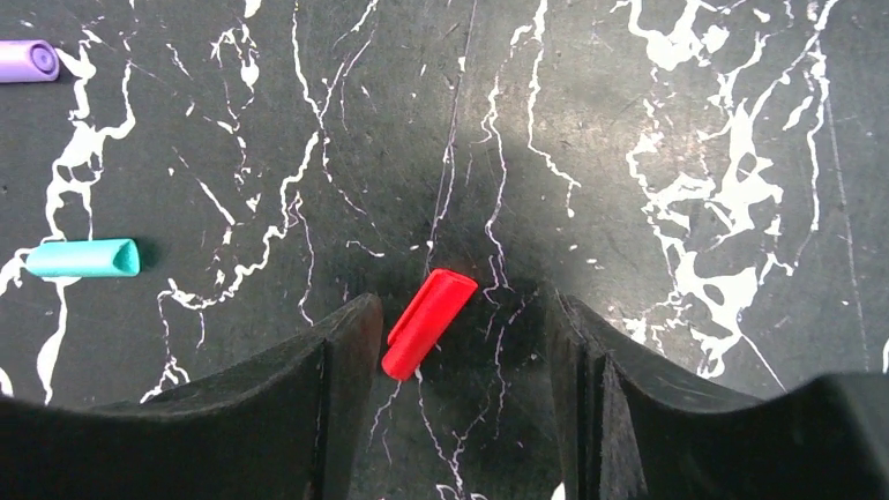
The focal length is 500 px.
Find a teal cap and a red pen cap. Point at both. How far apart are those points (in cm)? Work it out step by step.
Teal cap: pixel (83, 258), depth ≈ 16.3 cm
Red pen cap: pixel (428, 322), depth ≈ 16.4 cm
Offset in the image plane ≈ 11.6 cm
Depth offset = 16.4 − 16.3 = 0.1 cm
Straight-line distance = √(offset in the image plane² + depth offset²) = √(11.6² + 0.1²) = 11.6 cm
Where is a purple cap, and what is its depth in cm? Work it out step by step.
Location: (25, 60)
Edges: (29, 40), (30, 82)
Apparent size = √((30 − 29)² + (82 − 40)²) = 42 px
Physical size ≈ 1.3 cm
Distance from the camera = focal length × physical size ÷ apparent size = 500 × 1.3 ÷ 42 = 15.5 cm
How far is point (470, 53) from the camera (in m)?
0.157
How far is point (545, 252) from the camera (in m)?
0.167
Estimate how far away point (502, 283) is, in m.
0.169
